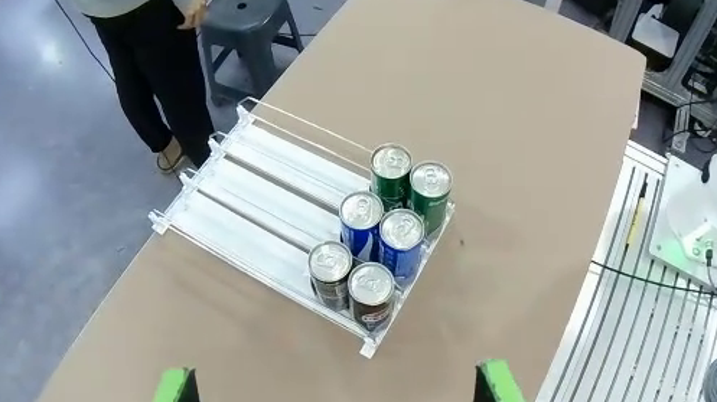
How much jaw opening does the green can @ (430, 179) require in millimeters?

46

